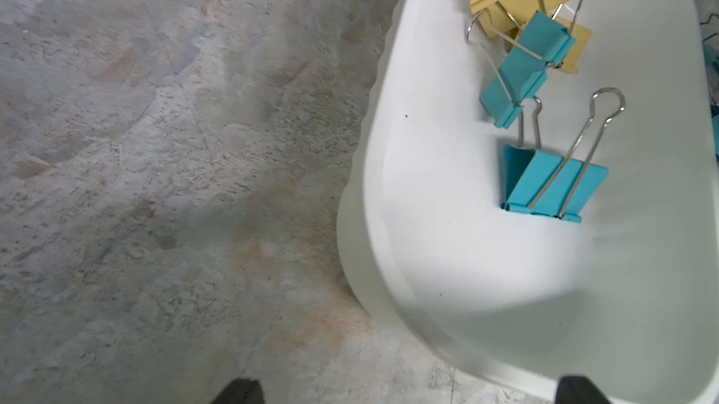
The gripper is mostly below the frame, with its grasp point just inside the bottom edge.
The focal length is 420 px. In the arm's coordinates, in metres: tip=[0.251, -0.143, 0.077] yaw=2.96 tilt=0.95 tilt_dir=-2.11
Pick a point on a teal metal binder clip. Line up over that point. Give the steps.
Teal metal binder clip: pixel (551, 183)
Spot straight below the gripper: (326, 379)
Gap right in the picture ≈ 0.105 m
Gap up in the picture ≈ 0.080 m
Picture right, in the arm's axes = (cos(yaw), sin(yaw)) = (cos(2.96), sin(2.96)) = (-0.984, 0.181)
Picture up, in the arm's axes = (-sin(yaw), cos(yaw)) = (-0.181, -0.984)
Move = gap right × picture right + gap up × picture up = 0.105 × (-0.984, 0.181) + 0.080 × (-0.181, -0.984) = (-0.118, -0.060) m
New position = tip + move = (0.251, -0.143) + (-0.118, -0.060) = (0.133, -0.203) m
Distance to move = √((-0.118)² + (-0.060)²) = 0.132 m
Lined up before moving (within 0.02 m)? 0.132 ≥ 0.02, so no
